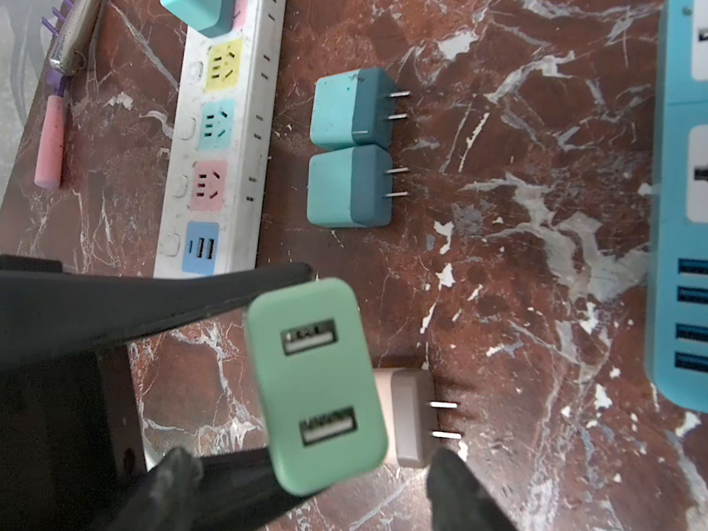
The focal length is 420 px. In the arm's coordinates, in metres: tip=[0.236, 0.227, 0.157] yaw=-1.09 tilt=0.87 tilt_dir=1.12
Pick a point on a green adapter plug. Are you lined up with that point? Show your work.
Green adapter plug: pixel (313, 372)
Spot straight below the gripper: (308, 467)
Error right in the image ≈ 0.005 m
Error up in the image ≈ 0.020 m
Image right, in the arm's axes = (cos(yaw), sin(yaw)) = (cos(-1.09), sin(-1.09)) = (0.462, -0.887)
Image up, in the arm's axes = (-sin(yaw), cos(yaw)) = (0.887, 0.462)
Move = error right * image right + error up * image up = 0.005 * (0.462, -0.887) + 0.020 * (0.887, 0.462) = (0.020, 0.005) m
Target = tip + move = (0.236, 0.227) + (0.020, 0.005) = (0.256, 0.232) m
Distance to move = sqrt(0.020^2 + 0.005^2) = 0.021 m
Lined up (within 0.02 m)? 0.021 >= 0.02, so no
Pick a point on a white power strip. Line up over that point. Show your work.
White power strip: pixel (230, 64)
Spot straight below the gripper: (308, 467)
Error right in the image ≈ -0.150 m
Error up in the image ≈ 0.200 m
Image right, in the arm's axes = (cos(yaw), sin(yaw)) = (cos(-1.09), sin(-1.09)) = (0.462, -0.887)
Image up, in the arm's axes = (-sin(yaw), cos(yaw)) = (0.887, 0.462)
Move = error right * image right + error up * image up = -0.150 * (0.462, -0.887) + 0.200 * (0.887, 0.462) = (0.108, 0.225) m
Target = tip + move = (0.236, 0.227) + (0.108, 0.225) = (0.344, 0.452) m
Distance to move = sqrt(0.108^2 + 0.225^2) = 0.250 m
Lined up before moving (within 0.02 m)? 0.250 >= 0.02, so no
